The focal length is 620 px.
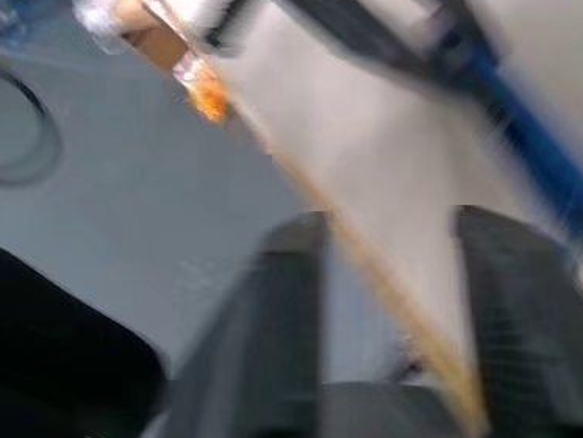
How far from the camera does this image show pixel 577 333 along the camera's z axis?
65 mm

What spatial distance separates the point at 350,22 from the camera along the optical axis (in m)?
0.166

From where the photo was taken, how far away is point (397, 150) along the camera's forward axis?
0.710 ft

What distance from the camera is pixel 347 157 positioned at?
23.5 centimetres

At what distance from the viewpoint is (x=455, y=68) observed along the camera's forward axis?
0.536 ft

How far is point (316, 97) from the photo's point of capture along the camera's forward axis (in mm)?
262

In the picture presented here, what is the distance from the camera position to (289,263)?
3.16 inches

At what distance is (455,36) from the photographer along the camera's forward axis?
0.538 ft
